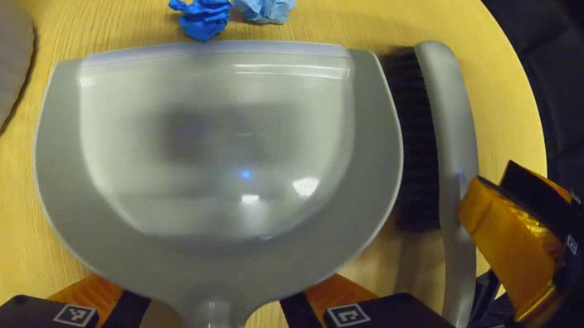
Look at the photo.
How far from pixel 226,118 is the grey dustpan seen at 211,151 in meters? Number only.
0.022
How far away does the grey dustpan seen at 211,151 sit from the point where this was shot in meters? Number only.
0.132
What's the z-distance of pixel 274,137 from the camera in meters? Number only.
0.139
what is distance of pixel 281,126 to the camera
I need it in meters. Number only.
0.140
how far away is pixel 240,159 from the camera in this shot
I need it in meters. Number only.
0.135
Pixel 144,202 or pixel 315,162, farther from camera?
pixel 315,162
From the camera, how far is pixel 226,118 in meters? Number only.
0.133
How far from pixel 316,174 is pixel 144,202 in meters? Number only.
0.094
